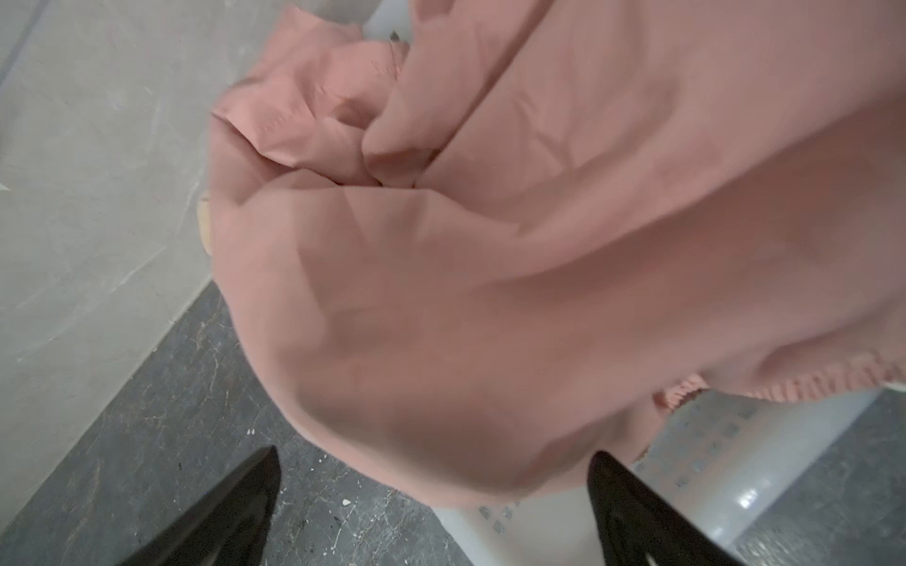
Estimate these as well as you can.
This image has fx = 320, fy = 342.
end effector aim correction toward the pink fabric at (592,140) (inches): right 2.7, then up 3.0
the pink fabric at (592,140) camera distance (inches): 5.4
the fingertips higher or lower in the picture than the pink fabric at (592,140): lower
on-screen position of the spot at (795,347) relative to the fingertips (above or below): above
